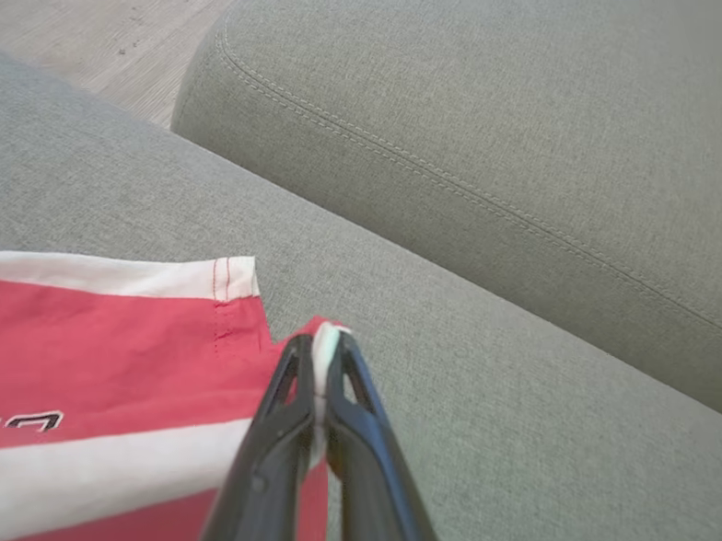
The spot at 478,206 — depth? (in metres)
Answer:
0.344
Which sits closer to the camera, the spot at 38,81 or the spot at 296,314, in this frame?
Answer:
spot at 296,314
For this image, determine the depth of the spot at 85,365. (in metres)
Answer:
0.152
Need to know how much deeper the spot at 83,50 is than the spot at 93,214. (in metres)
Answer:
0.567
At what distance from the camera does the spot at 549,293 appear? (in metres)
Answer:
0.357
